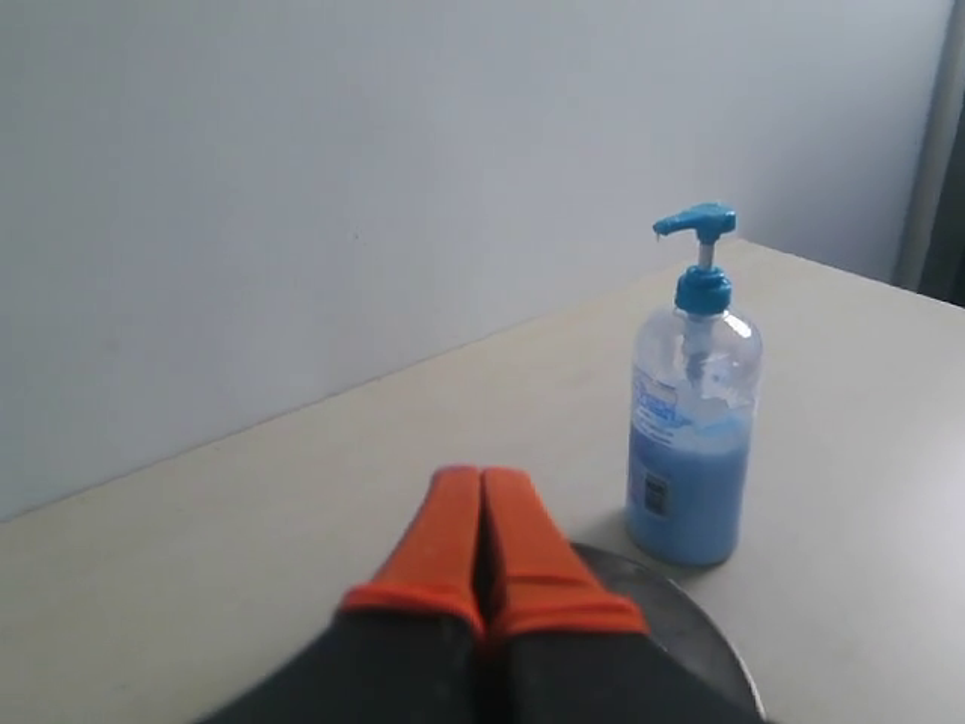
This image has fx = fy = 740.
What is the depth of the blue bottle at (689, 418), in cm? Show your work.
Physical size ≈ 26.1 cm
Opposite edges: (673, 563), (715, 203)
Apparent size = √((715 - 673)² + (563 - 203)²) = 362 px
Distance from the camera = focal length × physical size / apparent size = 740 × 26.1 / 362 = 53.4 cm
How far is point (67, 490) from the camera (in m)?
0.648
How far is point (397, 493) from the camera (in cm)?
63.1
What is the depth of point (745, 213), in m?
1.086
